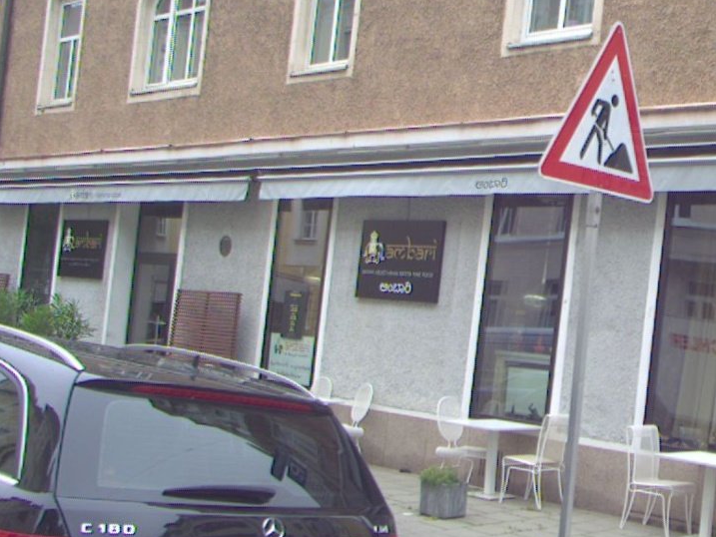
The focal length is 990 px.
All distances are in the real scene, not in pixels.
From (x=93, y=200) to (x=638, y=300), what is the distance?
33.6ft

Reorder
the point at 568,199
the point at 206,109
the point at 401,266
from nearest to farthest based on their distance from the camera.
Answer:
1. the point at 568,199
2. the point at 401,266
3. the point at 206,109

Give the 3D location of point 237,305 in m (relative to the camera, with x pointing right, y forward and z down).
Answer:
(-1.57, 14.22, 0.53)

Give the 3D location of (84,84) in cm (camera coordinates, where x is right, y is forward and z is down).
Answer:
(-431, 1830, -284)

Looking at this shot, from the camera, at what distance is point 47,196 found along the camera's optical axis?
59.5 feet

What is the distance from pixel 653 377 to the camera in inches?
358

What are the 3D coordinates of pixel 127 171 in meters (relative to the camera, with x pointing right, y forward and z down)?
(-3.42, 16.90, -1.39)

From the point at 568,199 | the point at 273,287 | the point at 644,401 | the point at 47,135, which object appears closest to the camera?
the point at 644,401

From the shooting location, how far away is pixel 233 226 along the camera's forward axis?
14.6 m

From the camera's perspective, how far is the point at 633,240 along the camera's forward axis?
30.5 ft

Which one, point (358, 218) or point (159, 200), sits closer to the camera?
point (358, 218)

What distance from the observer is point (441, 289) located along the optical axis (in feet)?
37.4

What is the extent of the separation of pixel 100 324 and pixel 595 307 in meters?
9.62

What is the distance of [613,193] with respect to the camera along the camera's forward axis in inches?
178

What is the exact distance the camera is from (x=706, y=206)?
31.7 feet

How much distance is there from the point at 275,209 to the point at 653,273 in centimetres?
612

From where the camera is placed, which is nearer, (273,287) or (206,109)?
(273,287)

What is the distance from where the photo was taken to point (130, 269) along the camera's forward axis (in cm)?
1701

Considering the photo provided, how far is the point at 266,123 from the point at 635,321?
22.0ft

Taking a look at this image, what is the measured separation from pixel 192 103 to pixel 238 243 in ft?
8.12

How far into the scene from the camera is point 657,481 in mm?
8483

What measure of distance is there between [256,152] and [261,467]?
32.5 ft
